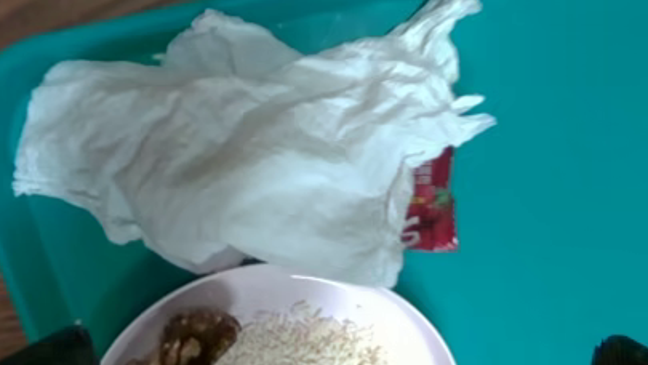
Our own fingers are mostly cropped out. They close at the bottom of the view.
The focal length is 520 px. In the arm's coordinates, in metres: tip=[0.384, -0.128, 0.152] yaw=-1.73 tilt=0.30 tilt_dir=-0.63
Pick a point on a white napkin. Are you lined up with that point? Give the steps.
White napkin: at (237, 151)
Going straight down, the gripper lands at: (308, 208)
Error right in the image: about -0.026 m
Error up in the image: about 0.022 m
Image right, in the arm's axes = (cos(yaw), sin(yaw)) = (cos(-1.73), sin(-1.73)) = (-0.159, -0.987)
Image up, in the arm's axes = (-sin(yaw), cos(yaw)) = (0.987, -0.159)
Move = error right * image right + error up * image up = -0.026 * (-0.159, -0.987) + 0.022 * (0.987, -0.159) = (0.026, 0.022) m
Target = tip + move = (0.384, -0.128) + (0.026, 0.022) = (0.410, -0.106) m
Distance to move = sqrt(0.026^2 + 0.022^2) = 0.034 m
Lined up (within 0.02 m)? 0.034 >= 0.02, so no
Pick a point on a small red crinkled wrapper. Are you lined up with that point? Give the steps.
Small red crinkled wrapper: at (429, 234)
Going straight down, the gripper lands at: (308, 208)
Error right in the image: about 0.053 m
Error up in the image: about -0.018 m
Image right, in the arm's axes = (cos(yaw), sin(yaw)) = (cos(-1.73), sin(-1.73)) = (-0.159, -0.987)
Image up, in the arm's axes = (-sin(yaw), cos(yaw)) = (0.987, -0.159)
Move = error right * image right + error up * image up = 0.053 * (-0.159, -0.987) + (-0.018) * (0.987, -0.159) = (-0.026, -0.049) m
Target = tip + move = (0.384, -0.128) + (-0.026, -0.049) = (0.358, -0.177) m
Distance to move = sqrt((-0.026)^2 + (-0.049)^2) = 0.055 m
Lined up (within 0.02 m)? 0.055 >= 0.02, so no
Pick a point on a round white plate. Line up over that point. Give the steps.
Round white plate: at (252, 290)
Going straight down, the gripper lands at: (308, 208)
Error right in the image: about -0.024 m
Error up in the image: about -0.053 m
Image right, in the arm's axes = (cos(yaw), sin(yaw)) = (cos(-1.73), sin(-1.73)) = (-0.159, -0.987)
Image up, in the arm's axes = (-sin(yaw), cos(yaw)) = (0.987, -0.159)
Move = error right * image right + error up * image up = -0.024 * (-0.159, -0.987) + (-0.053) * (0.987, -0.159) = (-0.048, 0.032) m
Target = tip + move = (0.384, -0.128) + (-0.048, 0.032) = (0.336, -0.096) m
Distance to move = sqrt((-0.048)^2 + 0.032^2) = 0.058 m
Lined up already (within 0.02 m)? 0.058 >= 0.02, so no
